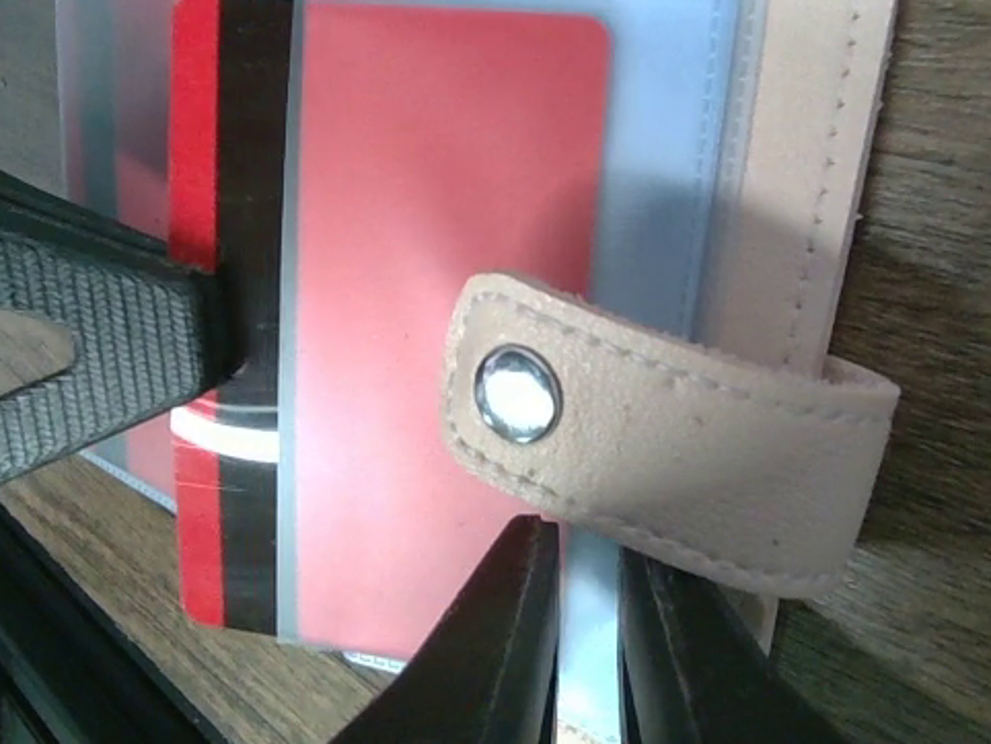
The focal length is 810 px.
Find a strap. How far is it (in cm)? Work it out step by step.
Location: (720, 465)
Edges: (444, 385), (868, 494)
Size in pixels = sqrt((868 - 444)^2 + (494 - 385)^2) = 438 px
Physical size: about 4.0 cm
Distance from the camera = focal length * physical size / size in pixels = 810 * 4.0 / 438 = 7.4 cm
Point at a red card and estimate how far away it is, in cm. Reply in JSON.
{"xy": [447, 130], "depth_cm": 8.9}
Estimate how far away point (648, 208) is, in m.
0.086
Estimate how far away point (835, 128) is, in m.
0.079
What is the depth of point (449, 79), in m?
0.088
